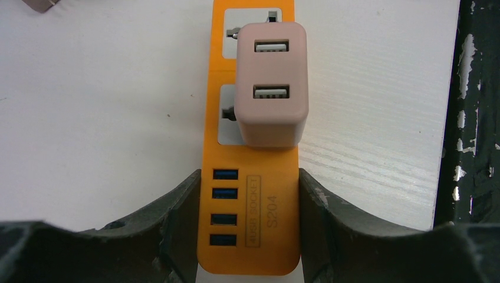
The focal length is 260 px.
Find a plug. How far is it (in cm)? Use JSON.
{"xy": [271, 95], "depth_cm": 8.9}
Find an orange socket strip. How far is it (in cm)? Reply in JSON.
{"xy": [249, 240], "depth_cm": 11.9}
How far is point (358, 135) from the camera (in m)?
0.16
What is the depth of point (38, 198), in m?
0.17
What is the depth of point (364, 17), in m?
0.18
